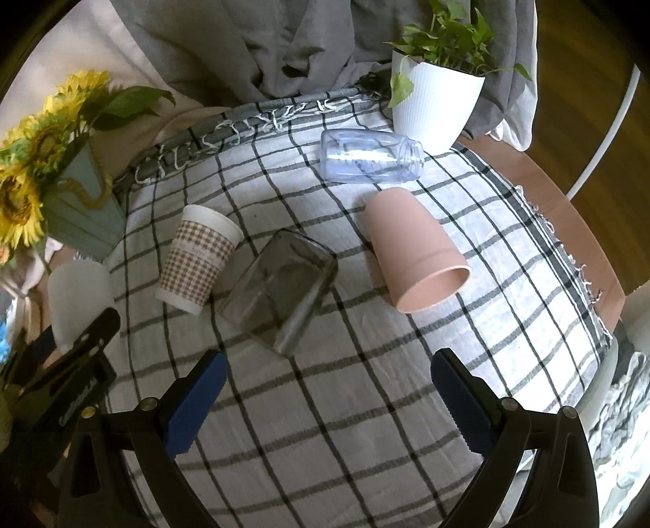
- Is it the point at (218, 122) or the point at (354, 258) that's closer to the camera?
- the point at (354, 258)
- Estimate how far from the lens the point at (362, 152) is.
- 27.2cm
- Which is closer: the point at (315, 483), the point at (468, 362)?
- the point at (315, 483)
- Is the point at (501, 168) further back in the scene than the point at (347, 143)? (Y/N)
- Y
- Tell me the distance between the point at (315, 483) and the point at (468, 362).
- 18.1cm
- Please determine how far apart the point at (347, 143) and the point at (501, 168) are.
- 30.7cm
